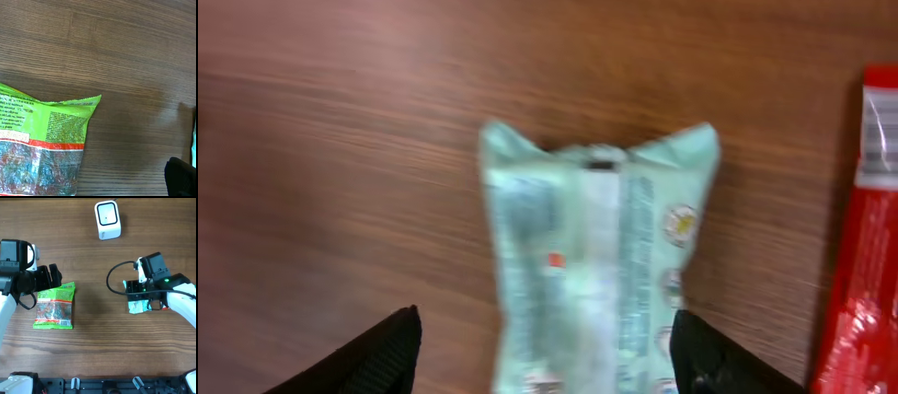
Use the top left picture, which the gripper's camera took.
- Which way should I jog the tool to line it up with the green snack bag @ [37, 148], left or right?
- Left, as far as I can tell.
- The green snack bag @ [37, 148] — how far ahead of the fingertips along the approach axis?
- Looks like 11.2 cm.
